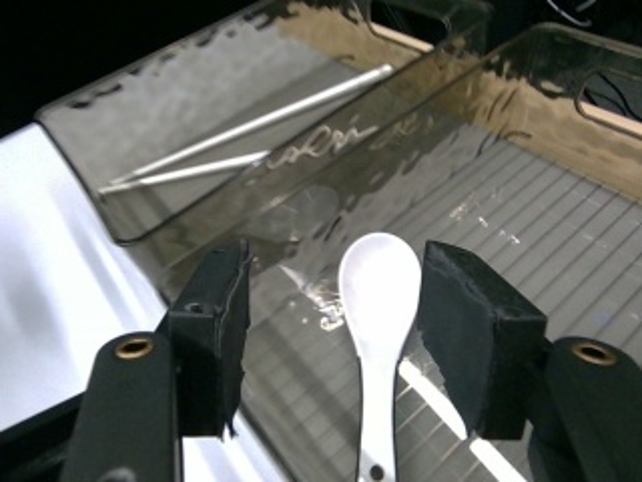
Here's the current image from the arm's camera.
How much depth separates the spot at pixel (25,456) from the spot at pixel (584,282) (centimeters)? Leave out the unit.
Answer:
17.4
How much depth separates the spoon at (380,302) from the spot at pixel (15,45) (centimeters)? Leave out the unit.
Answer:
26.9
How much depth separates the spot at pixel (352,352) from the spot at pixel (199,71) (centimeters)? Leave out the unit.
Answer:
10.3
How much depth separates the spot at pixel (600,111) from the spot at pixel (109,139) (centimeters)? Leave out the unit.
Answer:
4.5
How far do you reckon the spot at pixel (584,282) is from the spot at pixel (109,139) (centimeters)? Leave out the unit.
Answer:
31.4
